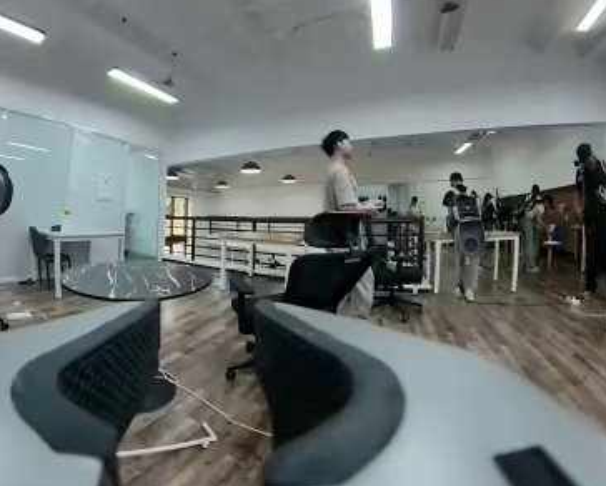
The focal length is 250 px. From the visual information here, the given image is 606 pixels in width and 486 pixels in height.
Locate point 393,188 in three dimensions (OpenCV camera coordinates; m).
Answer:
(1.756, -0.960, 4.906)

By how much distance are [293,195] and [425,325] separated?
11.811ft

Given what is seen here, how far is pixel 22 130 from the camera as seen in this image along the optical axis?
1.61m

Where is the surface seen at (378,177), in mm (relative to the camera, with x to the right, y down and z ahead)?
(1503, -1207, 4946)

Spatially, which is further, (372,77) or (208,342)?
(372,77)

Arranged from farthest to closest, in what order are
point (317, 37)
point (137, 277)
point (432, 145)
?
point (432, 145)
point (317, 37)
point (137, 277)

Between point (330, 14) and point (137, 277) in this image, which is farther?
point (330, 14)

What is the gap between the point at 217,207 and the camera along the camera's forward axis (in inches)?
217.88

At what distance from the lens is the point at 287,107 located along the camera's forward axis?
370.9 cm

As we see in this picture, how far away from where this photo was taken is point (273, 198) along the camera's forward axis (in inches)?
213.33

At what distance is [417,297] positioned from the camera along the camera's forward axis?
11.182 ft

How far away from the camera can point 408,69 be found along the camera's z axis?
322.9 centimetres

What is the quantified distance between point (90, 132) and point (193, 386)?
380.7 cm

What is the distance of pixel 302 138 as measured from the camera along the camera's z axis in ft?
12.31

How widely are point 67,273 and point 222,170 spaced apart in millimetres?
4820

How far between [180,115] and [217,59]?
158.7 cm

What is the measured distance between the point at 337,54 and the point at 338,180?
291.4 centimetres

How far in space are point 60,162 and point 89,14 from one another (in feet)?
7.00

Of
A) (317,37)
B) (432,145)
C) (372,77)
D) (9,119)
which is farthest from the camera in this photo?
(432,145)

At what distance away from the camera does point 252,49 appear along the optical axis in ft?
10.03

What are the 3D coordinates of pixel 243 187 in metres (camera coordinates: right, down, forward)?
(-1.291, -1.233, 5.455)

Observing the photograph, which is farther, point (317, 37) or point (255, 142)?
point (255, 142)

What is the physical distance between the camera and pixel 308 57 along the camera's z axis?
347.6 cm
